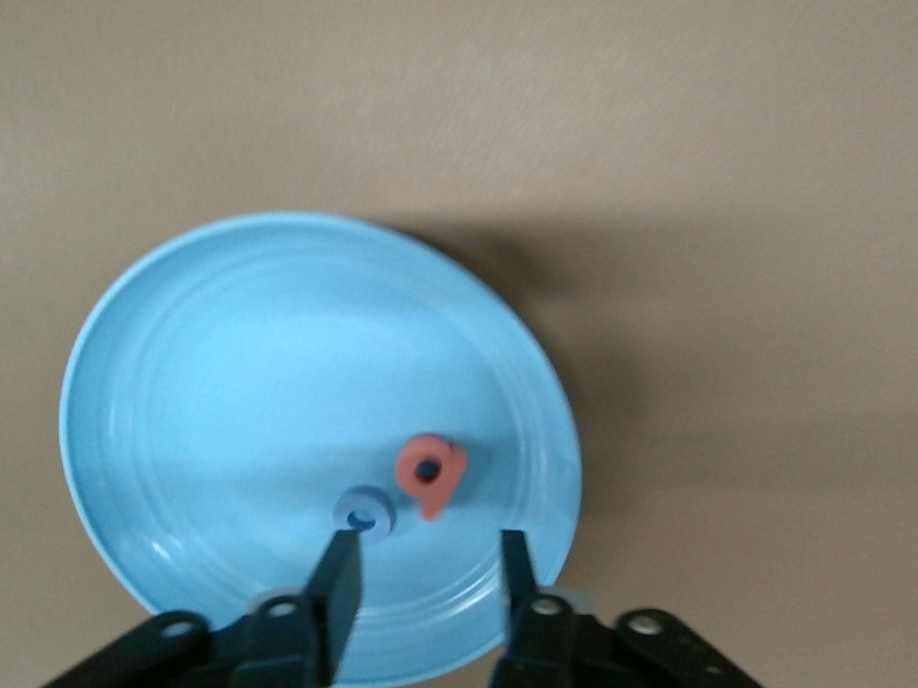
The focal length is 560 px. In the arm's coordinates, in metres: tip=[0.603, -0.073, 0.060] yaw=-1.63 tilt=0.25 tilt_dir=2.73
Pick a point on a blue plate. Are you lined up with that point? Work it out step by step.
Blue plate: pixel (253, 376)
Going straight down, the gripper lands at: (449, 463)
Error right in the image ≈ -0.077 m
Error up in the image ≈ 0.033 m
Image right, in the arm's axes = (cos(yaw), sin(yaw)) = (cos(-1.63), sin(-1.63)) = (-0.059, -0.998)
Image up, in the arm's axes = (-sin(yaw), cos(yaw)) = (0.998, -0.059)
Move = error right × image right + error up × image up = -0.077 × (-0.059, -0.998) + 0.033 × (0.998, -0.059) = (0.037, 0.075) m
Target = tip + move = (0.603, -0.073) + (0.037, 0.075) = (0.640, 0.002) m
Distance to move = √(0.037² + 0.075²) = 0.084 m
Lined up (within 0.02 m)? 0.084 ≥ 0.02, so no
